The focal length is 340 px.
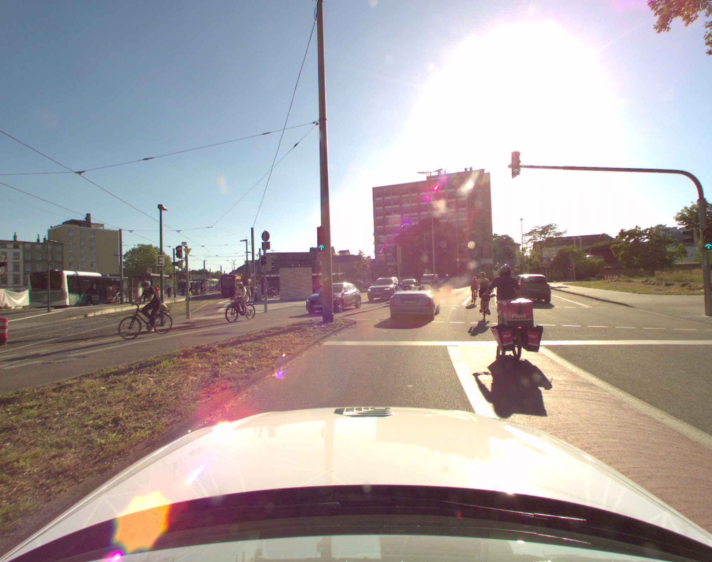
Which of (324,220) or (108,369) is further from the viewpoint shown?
(324,220)

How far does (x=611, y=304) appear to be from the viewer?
58.0 feet

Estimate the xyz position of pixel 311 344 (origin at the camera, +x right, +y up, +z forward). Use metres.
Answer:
(-1.03, -1.42, 7.86)

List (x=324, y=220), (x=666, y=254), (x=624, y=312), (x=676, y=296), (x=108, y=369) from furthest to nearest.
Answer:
1. (x=666, y=254)
2. (x=676, y=296)
3. (x=624, y=312)
4. (x=324, y=220)
5. (x=108, y=369)

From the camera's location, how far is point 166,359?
20.9 ft

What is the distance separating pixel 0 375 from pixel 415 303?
10449 mm

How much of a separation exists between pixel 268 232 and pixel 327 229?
9145mm

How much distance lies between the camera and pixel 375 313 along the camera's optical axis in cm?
1561

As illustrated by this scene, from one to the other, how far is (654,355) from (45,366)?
11984 mm

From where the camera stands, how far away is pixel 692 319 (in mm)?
11649

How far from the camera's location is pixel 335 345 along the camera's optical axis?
8.00 m

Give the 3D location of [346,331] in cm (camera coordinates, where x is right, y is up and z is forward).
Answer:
(-28, -146, 1028)

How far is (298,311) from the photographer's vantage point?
1891cm

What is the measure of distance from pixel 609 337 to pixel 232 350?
346 inches

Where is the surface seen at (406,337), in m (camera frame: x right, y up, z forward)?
(1.34, -1.47, 9.19)

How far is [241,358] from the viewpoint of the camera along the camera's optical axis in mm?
6336

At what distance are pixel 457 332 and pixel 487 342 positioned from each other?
1.67 metres

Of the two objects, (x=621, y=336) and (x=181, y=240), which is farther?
(x=181, y=240)

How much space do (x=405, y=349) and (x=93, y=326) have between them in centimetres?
1499

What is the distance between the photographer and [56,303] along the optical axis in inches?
1073

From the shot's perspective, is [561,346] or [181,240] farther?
[181,240]

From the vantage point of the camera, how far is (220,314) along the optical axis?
18.5 m

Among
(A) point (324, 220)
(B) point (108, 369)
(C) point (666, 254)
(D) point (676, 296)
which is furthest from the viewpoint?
(C) point (666, 254)
